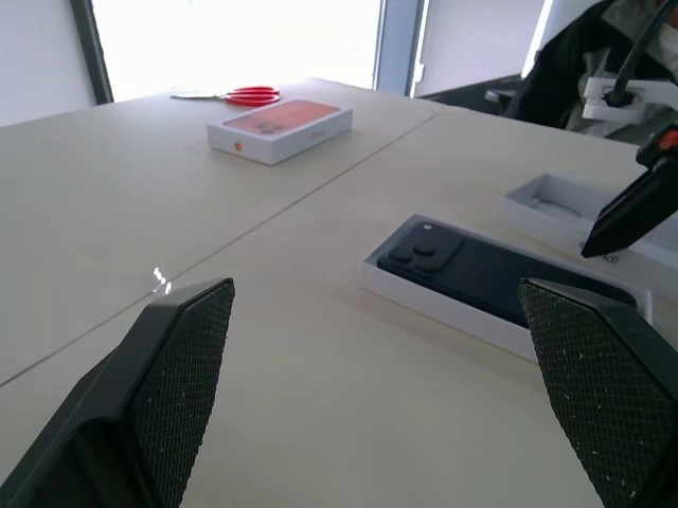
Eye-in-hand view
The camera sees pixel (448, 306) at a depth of 0.250 m.
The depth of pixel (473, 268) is 0.275 m.
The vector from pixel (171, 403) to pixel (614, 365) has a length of 0.074 m.
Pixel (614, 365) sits 0.068 m from the camera.
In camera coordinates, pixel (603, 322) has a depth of 0.072 m.
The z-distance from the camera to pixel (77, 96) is 0.807 m.
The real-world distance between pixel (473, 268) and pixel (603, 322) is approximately 0.206 m.
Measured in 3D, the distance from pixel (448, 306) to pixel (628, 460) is 0.187 m.
